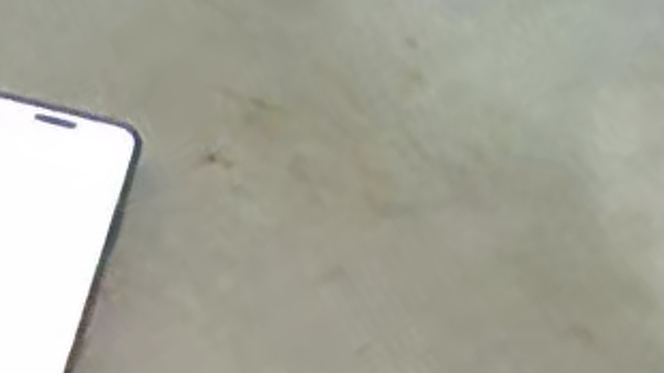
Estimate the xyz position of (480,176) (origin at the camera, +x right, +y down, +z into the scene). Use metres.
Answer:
(0.070, -0.005, 0.625)

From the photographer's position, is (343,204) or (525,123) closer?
(343,204)

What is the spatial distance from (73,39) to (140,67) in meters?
0.03

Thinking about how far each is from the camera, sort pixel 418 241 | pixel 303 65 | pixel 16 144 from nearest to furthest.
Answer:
pixel 16 144 → pixel 418 241 → pixel 303 65

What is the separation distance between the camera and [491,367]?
0.55 m

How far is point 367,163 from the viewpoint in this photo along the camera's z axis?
616 millimetres

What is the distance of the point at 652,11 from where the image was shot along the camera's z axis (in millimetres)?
767

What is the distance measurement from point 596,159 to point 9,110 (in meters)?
0.29

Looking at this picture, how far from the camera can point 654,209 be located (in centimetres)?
64.3

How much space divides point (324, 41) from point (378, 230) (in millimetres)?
126

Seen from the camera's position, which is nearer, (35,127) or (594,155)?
(35,127)

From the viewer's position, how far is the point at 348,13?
2.271 ft

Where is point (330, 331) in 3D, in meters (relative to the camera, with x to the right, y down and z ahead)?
(-0.001, 0.059, 0.538)

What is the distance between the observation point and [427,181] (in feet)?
2.02

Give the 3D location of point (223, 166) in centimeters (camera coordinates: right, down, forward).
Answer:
(-4.9, -0.9, 58.6)

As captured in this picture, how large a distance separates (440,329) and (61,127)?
183 millimetres

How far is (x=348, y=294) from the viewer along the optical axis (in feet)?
1.82

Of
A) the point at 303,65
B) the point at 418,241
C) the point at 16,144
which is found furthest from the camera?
the point at 303,65

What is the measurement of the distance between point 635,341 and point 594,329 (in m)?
0.02

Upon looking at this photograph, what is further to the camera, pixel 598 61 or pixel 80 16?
pixel 598 61

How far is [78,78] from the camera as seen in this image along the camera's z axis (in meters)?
0.58

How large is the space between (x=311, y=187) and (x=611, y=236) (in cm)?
14.3

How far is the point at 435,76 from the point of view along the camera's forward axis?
678 mm
